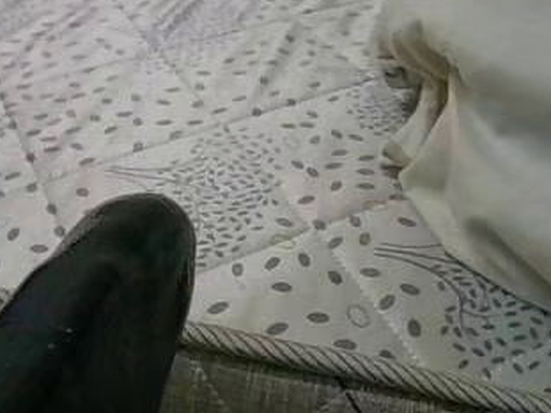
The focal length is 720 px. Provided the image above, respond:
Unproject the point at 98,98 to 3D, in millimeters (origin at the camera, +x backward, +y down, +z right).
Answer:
(-430, -62, -100)

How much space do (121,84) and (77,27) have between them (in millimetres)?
85

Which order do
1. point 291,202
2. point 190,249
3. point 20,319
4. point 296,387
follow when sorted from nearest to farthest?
point 20,319 < point 190,249 < point 296,387 < point 291,202

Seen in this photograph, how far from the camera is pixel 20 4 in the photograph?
53.4 cm

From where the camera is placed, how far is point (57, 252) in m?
0.085

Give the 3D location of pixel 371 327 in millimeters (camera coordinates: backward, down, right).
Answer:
(-286, 48, 38)

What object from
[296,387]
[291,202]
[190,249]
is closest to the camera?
[190,249]

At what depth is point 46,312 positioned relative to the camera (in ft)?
0.235

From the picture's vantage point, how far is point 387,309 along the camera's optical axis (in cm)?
29.1

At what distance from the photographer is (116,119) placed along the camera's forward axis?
410mm

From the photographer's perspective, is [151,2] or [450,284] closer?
[450,284]

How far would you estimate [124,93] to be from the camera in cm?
43.1

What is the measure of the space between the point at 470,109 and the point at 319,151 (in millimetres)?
103

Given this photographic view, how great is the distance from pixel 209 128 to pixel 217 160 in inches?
1.19

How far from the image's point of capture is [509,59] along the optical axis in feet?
0.884

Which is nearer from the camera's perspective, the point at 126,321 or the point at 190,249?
the point at 126,321

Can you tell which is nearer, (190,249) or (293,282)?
(190,249)

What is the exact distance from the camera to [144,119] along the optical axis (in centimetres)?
40.8

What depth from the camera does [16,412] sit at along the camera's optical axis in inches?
2.45

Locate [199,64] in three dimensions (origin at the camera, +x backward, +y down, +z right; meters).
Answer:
(-0.451, -0.087, -0.046)

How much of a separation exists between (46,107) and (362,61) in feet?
0.606

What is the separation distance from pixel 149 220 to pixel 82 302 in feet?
0.069

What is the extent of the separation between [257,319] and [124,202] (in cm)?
20.2
